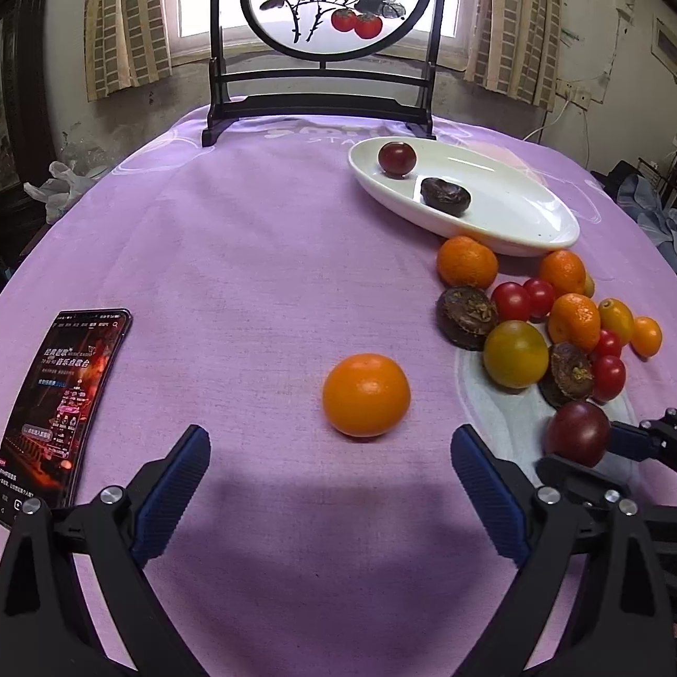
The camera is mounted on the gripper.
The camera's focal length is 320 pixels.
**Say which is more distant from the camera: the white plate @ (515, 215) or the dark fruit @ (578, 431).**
the white plate

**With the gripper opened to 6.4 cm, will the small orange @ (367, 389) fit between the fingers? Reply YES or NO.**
YES

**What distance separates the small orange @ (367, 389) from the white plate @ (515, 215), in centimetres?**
29.3 cm

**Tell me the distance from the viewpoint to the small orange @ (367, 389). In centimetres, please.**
12.7 cm

